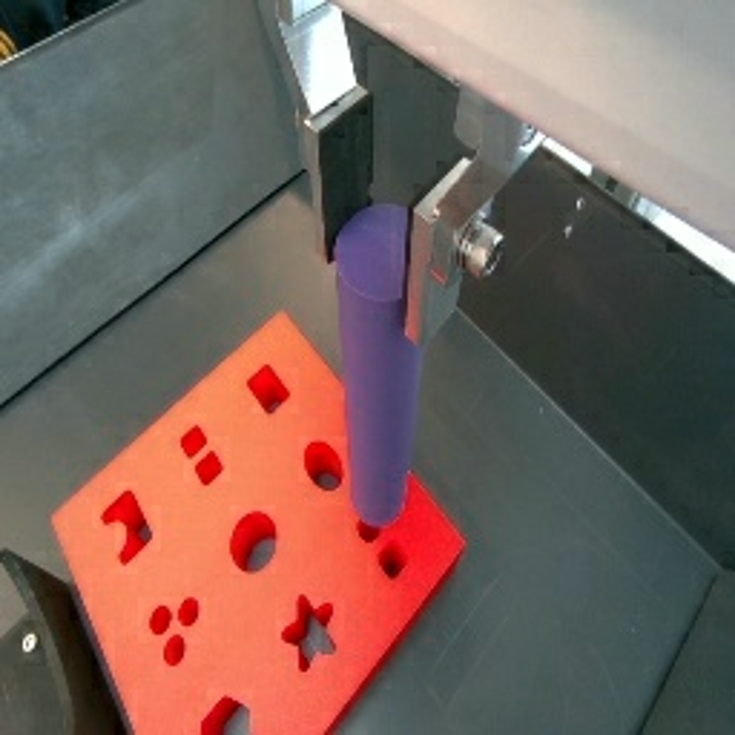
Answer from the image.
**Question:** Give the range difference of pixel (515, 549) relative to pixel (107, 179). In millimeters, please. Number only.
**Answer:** -104

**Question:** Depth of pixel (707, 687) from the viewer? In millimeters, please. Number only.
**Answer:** 310

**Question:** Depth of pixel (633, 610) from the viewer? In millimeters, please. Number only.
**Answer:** 355

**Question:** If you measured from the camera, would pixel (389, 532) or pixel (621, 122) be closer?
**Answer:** pixel (621, 122)

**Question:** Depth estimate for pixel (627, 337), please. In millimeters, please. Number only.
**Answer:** 346

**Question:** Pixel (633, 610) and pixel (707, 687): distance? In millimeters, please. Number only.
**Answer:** 55

